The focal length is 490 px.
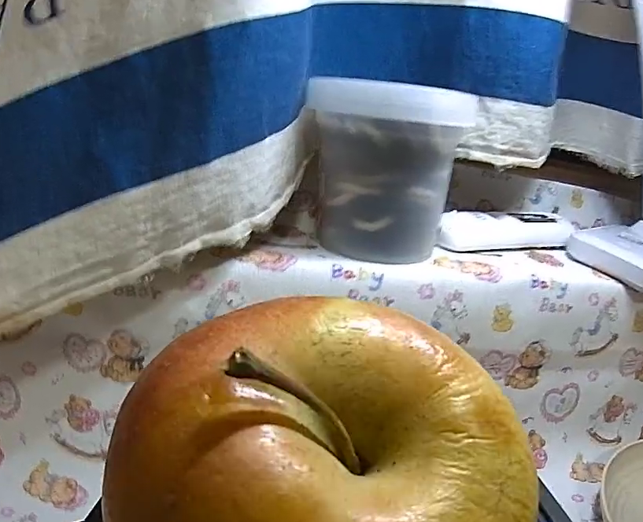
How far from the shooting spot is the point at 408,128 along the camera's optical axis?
0.25 meters

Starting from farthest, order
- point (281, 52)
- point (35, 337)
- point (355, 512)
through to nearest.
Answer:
point (35, 337) > point (281, 52) > point (355, 512)

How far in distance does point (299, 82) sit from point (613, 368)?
0.989ft

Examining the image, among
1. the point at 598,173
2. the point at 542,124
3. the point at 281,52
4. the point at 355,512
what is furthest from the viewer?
the point at 598,173

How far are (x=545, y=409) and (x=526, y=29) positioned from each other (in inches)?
10.53

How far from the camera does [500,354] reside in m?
0.30

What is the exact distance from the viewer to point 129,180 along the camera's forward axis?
0.21 metres

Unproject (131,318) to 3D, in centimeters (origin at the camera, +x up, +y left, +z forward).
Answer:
(-3.0, 10.8, 25.9)

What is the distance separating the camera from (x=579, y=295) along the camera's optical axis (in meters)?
0.30

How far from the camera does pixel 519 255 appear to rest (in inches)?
12.91

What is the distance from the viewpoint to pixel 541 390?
1.019ft

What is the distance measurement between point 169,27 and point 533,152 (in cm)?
24.5

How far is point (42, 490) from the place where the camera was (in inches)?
9.86

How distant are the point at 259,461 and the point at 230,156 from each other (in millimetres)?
188

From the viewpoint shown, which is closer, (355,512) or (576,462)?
(355,512)

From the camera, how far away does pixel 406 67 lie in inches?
12.37

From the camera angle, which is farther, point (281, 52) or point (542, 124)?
point (542, 124)

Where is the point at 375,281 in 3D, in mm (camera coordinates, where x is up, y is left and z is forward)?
(-11, -31, 274)

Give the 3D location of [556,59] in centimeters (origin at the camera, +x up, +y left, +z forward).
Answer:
(14.5, -15.7, 28.5)

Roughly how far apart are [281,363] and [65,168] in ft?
0.59

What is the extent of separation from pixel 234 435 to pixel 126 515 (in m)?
0.02

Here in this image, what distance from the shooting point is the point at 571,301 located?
0.975ft

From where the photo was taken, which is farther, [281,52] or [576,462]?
[576,462]
